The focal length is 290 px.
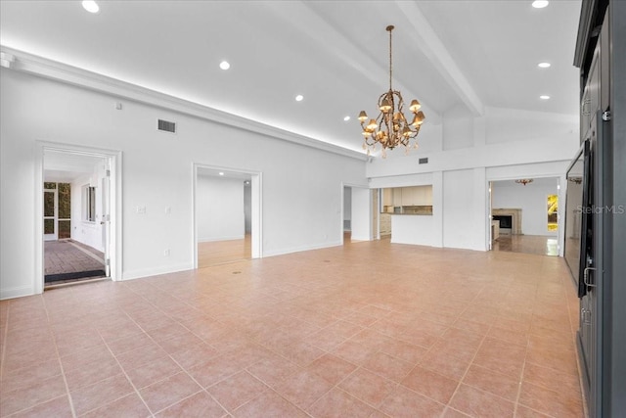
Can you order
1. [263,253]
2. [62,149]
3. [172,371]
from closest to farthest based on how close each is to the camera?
[172,371] → [62,149] → [263,253]

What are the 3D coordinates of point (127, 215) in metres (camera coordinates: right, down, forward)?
(-3.07, 0.11, 4.79)

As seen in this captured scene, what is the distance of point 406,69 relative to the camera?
5461mm

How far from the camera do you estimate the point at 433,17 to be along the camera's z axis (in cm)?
386

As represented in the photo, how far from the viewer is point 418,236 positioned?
30.4ft

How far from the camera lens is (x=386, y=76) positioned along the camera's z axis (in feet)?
18.1

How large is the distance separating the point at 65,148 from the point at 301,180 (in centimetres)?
497

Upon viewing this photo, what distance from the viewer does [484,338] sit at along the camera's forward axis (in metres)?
2.62

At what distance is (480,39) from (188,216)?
221 inches

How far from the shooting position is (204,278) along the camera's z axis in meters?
4.88

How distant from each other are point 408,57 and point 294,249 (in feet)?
16.6

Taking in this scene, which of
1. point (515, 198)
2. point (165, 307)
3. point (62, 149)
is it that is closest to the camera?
point (165, 307)

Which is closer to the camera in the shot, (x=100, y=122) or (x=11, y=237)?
(x=11, y=237)

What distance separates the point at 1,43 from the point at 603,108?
5.97 meters

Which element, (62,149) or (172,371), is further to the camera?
(62,149)

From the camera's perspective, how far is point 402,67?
17.5 feet

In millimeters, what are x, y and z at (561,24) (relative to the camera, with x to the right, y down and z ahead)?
(2989, -2208, 3473)

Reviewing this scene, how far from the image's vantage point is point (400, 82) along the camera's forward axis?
598 centimetres

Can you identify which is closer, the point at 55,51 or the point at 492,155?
the point at 55,51

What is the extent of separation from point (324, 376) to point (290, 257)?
486 cm

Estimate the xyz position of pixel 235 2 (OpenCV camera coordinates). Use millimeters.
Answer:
(-949, -2518, 3529)

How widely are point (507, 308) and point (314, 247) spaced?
5425 millimetres

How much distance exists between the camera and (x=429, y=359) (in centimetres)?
226
